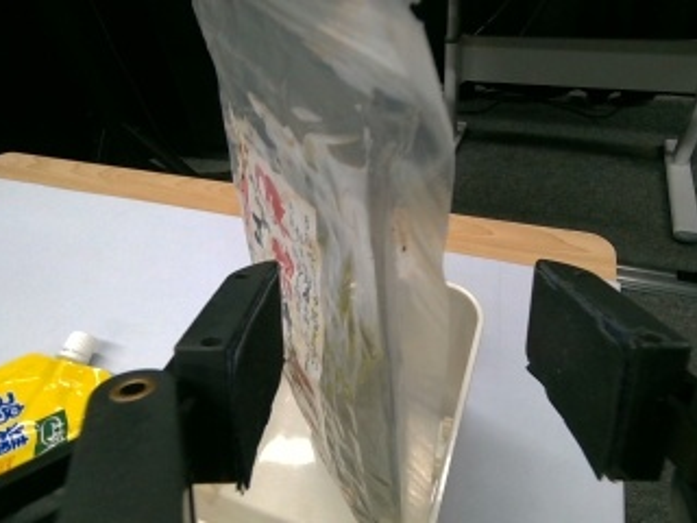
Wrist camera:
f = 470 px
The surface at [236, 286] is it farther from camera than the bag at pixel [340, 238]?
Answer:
Nope.
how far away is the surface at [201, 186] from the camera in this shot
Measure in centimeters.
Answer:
54.8 cm.
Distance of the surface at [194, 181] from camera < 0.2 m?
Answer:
Nope.
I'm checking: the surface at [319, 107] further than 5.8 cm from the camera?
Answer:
Yep.
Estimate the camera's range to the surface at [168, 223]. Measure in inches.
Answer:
19.1 in.
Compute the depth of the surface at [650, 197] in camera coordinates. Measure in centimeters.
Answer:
144.1 cm.
